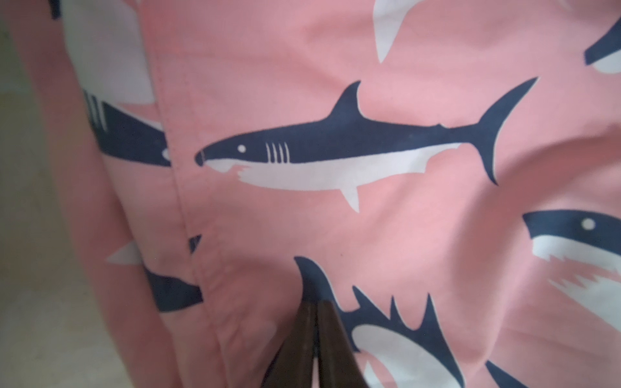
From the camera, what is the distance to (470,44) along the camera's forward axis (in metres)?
0.101

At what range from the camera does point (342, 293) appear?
0.105 metres

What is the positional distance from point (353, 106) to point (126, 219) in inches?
4.14

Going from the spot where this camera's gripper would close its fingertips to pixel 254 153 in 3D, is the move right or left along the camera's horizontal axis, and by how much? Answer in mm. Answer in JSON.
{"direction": "left", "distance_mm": 25}

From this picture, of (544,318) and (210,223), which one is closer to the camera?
(210,223)

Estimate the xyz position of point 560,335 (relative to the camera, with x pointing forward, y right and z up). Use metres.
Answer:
(0.114, 0.130, -0.071)

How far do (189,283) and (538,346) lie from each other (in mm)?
179

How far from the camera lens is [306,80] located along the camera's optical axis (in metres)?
0.092

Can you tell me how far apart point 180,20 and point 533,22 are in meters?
0.157

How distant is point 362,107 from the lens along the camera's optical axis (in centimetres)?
9.8

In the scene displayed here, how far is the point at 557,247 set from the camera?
11.3 cm

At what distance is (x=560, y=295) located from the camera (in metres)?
0.114

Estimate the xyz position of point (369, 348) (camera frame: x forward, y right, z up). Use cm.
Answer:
(10.9, 2.9, -7.4)

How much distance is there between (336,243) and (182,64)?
94 mm

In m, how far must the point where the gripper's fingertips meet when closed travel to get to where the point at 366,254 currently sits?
0.035

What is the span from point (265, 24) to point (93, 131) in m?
0.074

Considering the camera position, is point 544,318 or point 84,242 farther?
point 544,318

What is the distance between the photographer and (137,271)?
3.60 inches

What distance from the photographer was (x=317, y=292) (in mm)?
103

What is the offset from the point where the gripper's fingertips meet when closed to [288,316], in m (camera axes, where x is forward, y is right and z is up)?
(0.007, -0.011, -0.004)

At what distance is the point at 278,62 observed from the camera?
0.089m

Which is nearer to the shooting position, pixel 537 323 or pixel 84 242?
pixel 84 242

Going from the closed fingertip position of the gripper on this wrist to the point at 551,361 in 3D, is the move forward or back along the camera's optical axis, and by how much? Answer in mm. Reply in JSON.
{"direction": "forward", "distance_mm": 19}

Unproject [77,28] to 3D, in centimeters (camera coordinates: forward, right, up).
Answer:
(7.5, -8.2, 5.3)

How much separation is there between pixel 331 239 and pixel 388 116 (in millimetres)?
59
